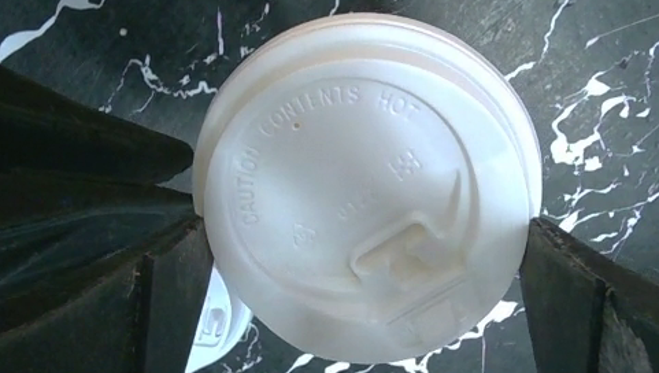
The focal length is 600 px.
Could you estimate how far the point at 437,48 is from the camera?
13.4cm

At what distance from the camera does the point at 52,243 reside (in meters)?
0.15

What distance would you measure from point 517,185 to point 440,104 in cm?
2.6

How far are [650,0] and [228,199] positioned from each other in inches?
7.61

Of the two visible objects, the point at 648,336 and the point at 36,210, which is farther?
the point at 36,210

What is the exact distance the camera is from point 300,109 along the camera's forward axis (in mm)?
137

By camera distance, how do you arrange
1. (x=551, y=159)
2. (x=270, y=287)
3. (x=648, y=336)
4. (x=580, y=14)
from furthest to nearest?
(x=551, y=159)
(x=580, y=14)
(x=270, y=287)
(x=648, y=336)

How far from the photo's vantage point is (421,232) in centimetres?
14.4

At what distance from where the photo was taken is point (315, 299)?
15.2 centimetres

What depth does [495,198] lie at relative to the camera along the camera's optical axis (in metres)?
0.14

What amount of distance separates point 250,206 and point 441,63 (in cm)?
5.7

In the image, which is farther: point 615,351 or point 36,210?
point 36,210

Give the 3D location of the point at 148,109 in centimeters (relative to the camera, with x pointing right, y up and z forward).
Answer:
(-7.8, 3.4, 26.7)

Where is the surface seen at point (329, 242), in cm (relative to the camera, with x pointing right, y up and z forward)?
(0.0, -1.4, 14.9)

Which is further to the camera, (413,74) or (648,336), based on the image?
(413,74)

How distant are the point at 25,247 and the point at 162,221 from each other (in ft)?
0.11

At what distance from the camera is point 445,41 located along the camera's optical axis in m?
0.14

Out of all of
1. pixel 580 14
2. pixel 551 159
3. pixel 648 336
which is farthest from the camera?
pixel 551 159

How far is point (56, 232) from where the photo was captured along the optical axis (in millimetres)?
146

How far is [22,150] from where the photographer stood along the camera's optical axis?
5.86 inches

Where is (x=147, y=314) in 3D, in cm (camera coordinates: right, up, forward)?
(-3.3, -2.4, 11.5)

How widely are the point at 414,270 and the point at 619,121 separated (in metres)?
0.15

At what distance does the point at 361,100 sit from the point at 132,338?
0.07 meters
